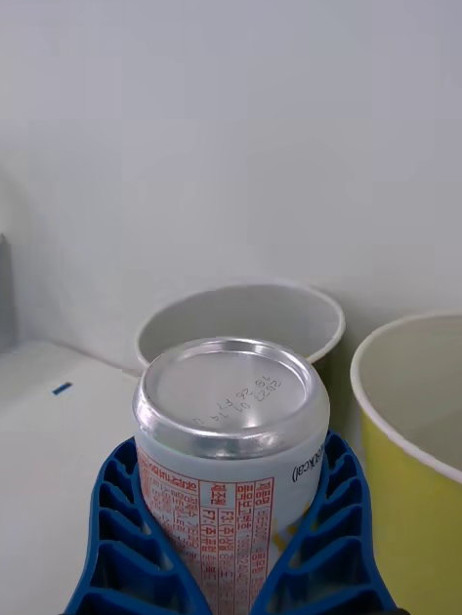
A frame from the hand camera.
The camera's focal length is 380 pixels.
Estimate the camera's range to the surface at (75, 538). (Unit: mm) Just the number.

444

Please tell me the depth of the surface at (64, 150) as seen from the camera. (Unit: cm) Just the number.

59.7

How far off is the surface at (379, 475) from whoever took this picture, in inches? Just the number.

10.7

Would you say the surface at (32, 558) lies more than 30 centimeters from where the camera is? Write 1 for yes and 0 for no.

1

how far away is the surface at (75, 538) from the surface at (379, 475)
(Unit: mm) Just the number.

368

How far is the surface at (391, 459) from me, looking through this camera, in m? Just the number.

0.241

